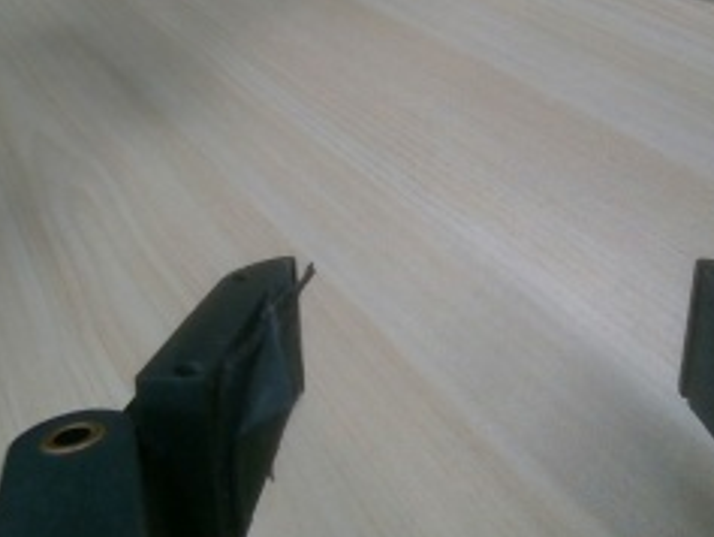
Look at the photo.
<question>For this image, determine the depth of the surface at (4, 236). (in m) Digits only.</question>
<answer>0.262</answer>
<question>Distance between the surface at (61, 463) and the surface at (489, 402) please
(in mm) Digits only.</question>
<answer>100</answer>
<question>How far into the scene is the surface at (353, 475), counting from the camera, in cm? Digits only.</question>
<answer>15.3</answer>
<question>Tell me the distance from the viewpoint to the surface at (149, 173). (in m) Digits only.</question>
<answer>0.244</answer>
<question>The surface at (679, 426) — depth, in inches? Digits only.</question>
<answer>5.0</answer>
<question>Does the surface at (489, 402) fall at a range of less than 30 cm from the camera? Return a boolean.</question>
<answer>true</answer>
